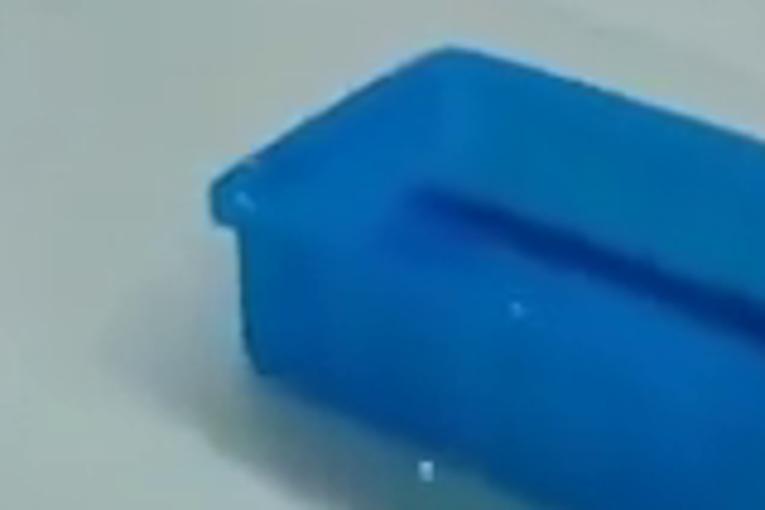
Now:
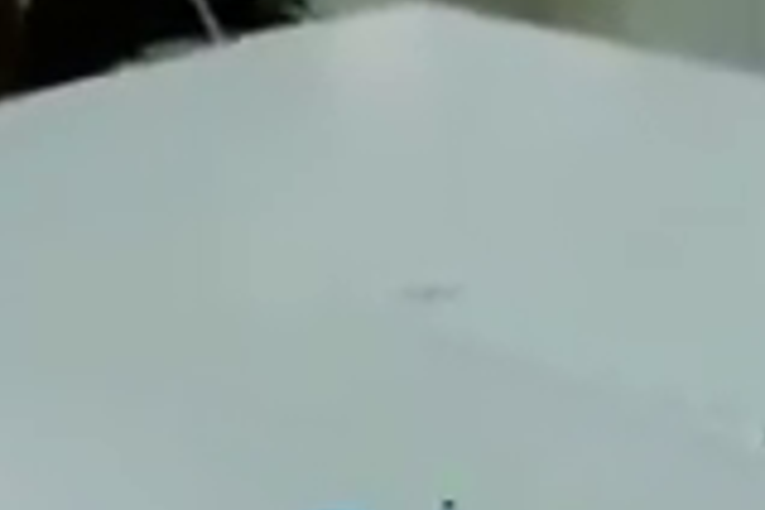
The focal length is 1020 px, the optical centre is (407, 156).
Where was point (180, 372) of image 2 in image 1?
[247, 15]
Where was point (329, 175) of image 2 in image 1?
out of view
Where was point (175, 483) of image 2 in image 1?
[257, 90]
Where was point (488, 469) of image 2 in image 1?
hidden
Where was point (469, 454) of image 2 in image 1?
hidden
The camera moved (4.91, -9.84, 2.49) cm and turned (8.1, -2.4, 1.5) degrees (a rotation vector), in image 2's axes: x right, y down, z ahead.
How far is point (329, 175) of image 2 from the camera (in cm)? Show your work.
Same point in image 1: out of view, so can't triangulate
Depth ≈ 69.4 cm
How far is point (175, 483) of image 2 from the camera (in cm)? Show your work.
Same point in image 1: (257, 90)
Lens distortion: too large to triangulate
Depth ≈ 38.6 cm
